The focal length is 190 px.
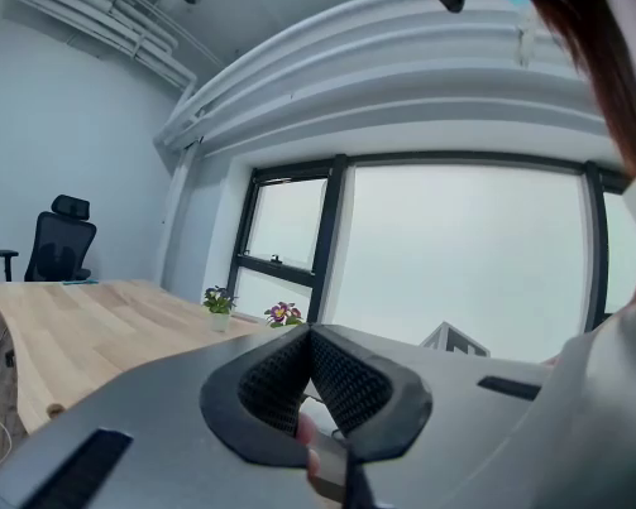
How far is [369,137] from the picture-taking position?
0.98 metres

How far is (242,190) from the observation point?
5.223 feet

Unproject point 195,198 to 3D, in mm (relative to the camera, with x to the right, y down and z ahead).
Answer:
(-1266, -559, 1689)

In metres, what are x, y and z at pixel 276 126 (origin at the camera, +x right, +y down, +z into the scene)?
(-0.306, -0.964, 1.232)

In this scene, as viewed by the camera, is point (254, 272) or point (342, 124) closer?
point (342, 124)

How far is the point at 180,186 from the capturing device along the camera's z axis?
1577mm

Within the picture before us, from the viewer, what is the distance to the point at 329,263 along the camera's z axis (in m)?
1.22

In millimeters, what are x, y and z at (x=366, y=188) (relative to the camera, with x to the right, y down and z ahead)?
(334, -447, 1247)

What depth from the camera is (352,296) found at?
4.054 feet

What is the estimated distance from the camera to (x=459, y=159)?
0.95 metres

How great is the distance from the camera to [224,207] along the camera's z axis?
147.5cm

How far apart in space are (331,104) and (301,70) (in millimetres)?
312

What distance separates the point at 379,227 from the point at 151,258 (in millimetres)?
2431

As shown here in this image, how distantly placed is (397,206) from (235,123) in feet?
4.71

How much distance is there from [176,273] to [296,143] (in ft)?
5.72

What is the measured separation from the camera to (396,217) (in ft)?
3.79

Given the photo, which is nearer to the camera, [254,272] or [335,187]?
[335,187]

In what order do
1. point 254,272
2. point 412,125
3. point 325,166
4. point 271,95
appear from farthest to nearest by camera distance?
point 254,272 > point 325,166 > point 271,95 > point 412,125

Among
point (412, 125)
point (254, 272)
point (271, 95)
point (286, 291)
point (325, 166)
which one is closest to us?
point (412, 125)

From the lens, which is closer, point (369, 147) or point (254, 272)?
point (369, 147)

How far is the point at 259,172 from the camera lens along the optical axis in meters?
1.63

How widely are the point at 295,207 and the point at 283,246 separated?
1.069 feet

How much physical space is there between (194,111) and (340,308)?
186.3 centimetres
